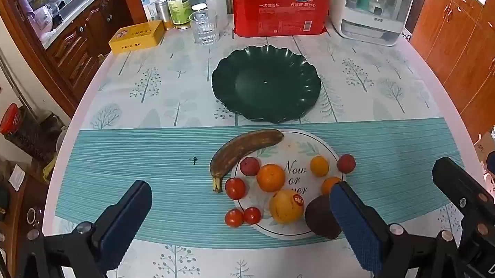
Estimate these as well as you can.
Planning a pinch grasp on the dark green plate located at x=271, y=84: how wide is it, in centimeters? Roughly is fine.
24 cm.

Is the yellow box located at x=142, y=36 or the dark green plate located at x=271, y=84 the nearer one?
The dark green plate.

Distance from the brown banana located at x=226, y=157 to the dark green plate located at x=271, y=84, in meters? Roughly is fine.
0.21 m.

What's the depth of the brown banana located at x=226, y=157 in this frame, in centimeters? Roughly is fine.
35 cm.

